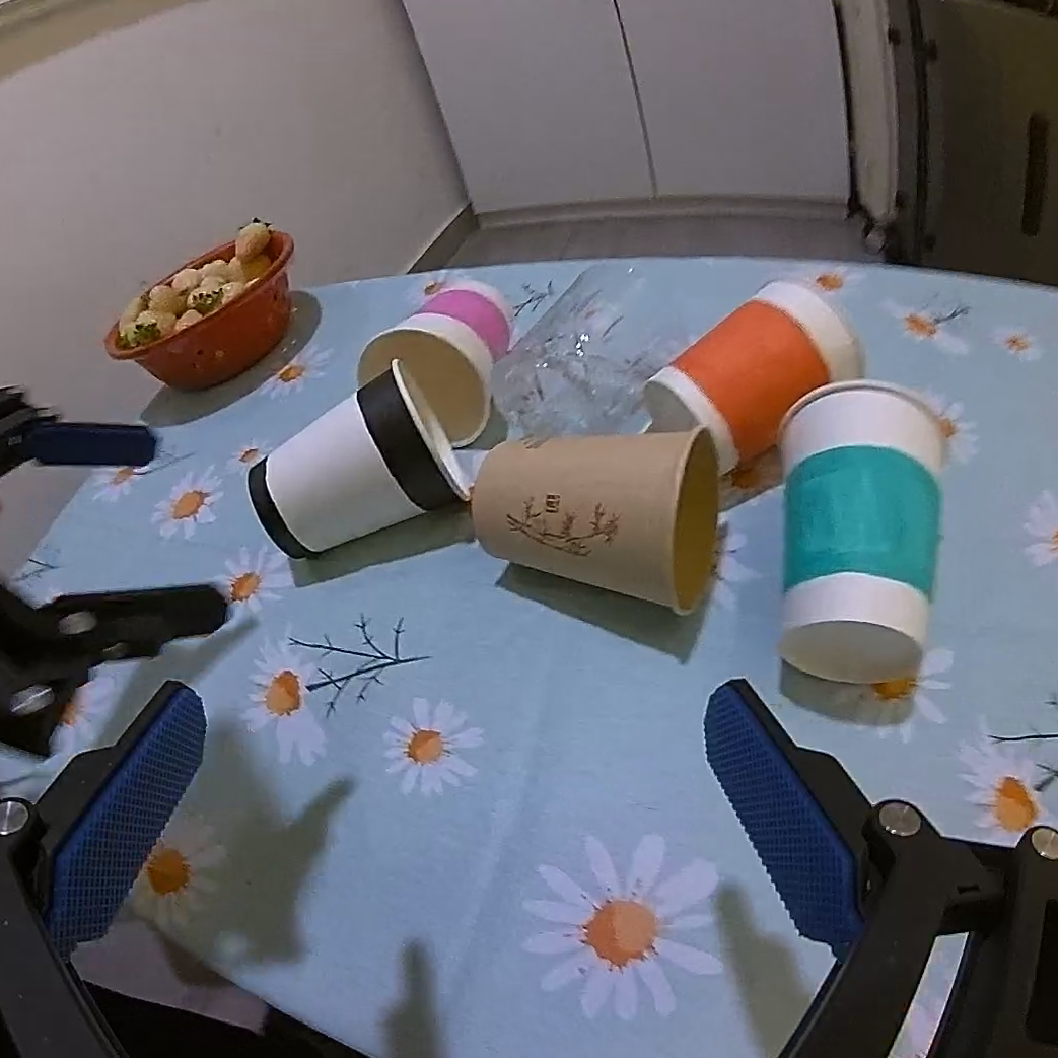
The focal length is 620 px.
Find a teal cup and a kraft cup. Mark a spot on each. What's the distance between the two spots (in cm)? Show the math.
Teal cup: at (857, 530), depth: about 16.9 cm
Kraft cup: at (595, 518), depth: about 21.4 cm
Difference in the image plane: about 8.0 cm
Depth difference = 21.4 - 16.9 = 4.5 cm
Distance = sqrt(difference in the image plane^2 + depth difference^2) = sqrt(8.0^2 + 4.5^2) = 9.2 cm
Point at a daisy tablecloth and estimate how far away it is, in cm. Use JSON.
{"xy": [559, 717], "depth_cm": 22.4}
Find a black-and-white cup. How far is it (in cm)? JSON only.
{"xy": [356, 478], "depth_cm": 27.8}
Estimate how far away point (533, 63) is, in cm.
120.5
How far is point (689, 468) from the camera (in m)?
0.226
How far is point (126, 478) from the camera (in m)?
0.446
